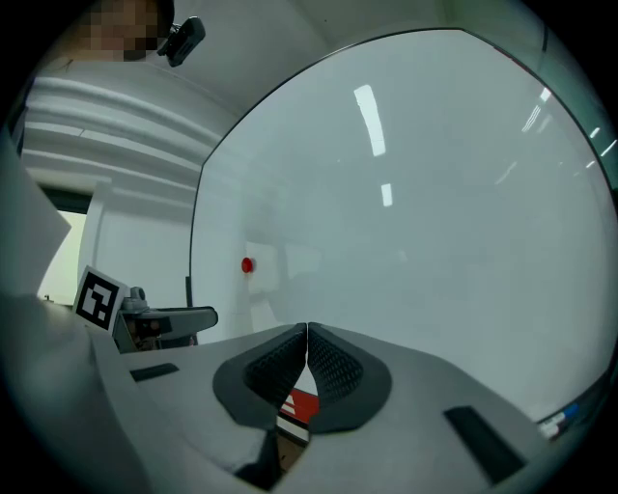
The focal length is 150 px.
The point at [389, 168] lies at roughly 15 cm from the camera.
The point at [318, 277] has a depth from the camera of 19 cm.
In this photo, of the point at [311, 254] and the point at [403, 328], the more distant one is the point at [311, 254].
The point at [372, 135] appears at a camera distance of 16 cm.
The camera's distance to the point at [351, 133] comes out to 18 cm.
